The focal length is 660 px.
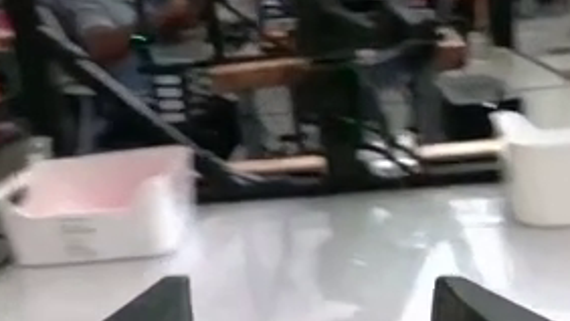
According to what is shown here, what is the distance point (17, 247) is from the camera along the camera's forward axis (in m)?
0.659

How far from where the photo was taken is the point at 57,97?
0.799 metres

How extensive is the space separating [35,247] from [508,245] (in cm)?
46.0

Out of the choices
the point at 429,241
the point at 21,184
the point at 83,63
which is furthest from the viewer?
the point at 83,63

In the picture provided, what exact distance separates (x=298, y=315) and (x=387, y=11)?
0.291 metres

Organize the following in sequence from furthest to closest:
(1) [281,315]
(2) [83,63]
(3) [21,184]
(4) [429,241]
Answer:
(2) [83,63] > (3) [21,184] > (4) [429,241] > (1) [281,315]

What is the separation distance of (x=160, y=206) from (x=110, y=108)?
0.718 feet

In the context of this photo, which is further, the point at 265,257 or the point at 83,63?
the point at 83,63

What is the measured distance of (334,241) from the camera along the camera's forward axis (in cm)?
65.9

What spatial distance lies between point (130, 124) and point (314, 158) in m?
0.241

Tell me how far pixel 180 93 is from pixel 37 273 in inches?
71.96

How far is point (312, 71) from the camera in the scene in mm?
747

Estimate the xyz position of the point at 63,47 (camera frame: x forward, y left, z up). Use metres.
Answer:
(0.787, 0.268, 0.136)

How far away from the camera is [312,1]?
0.606m

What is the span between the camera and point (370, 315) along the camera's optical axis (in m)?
0.503

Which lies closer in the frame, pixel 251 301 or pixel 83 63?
pixel 251 301

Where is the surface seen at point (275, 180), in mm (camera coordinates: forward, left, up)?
(811, 13, -26)

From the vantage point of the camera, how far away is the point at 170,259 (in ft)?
2.174

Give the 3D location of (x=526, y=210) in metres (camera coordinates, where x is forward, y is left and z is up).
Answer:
(0.624, -0.222, -0.048)

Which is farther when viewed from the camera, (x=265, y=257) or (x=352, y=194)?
(x=352, y=194)

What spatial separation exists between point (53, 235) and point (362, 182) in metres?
0.361

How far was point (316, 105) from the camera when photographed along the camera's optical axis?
762 millimetres

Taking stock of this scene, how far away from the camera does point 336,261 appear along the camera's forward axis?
0.609 meters
